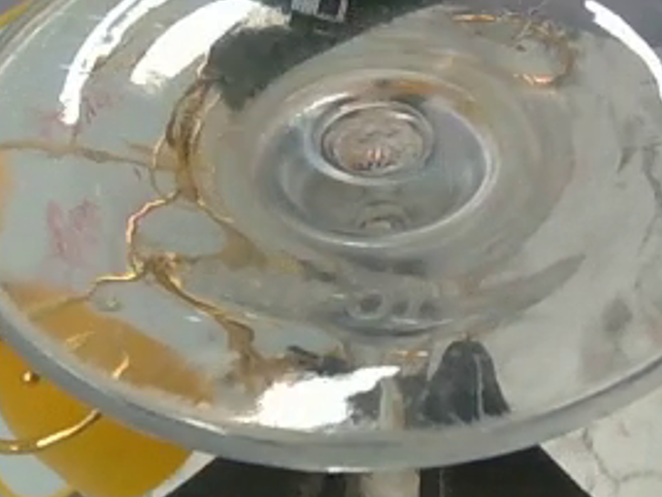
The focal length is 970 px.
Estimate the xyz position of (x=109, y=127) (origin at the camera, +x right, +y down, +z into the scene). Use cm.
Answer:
(-2.7, -1.5, 12.3)

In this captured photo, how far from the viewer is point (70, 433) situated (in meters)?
0.403

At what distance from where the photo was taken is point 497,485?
0.280 feet

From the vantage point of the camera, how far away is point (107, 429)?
17.37 inches

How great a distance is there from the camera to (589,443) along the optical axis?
608 mm

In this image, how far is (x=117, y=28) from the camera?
13.0cm

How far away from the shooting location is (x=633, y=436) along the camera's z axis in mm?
602

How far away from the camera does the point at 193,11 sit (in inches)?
5.30

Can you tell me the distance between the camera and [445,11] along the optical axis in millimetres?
137

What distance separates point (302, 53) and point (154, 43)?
0.065 ft

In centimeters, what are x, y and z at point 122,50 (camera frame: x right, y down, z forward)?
(-2.7, -2.6, 12.9)

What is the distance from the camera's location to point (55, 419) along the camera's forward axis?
0.423 m

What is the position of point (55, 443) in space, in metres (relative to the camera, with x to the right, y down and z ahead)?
(-0.117, 0.083, 0.433)
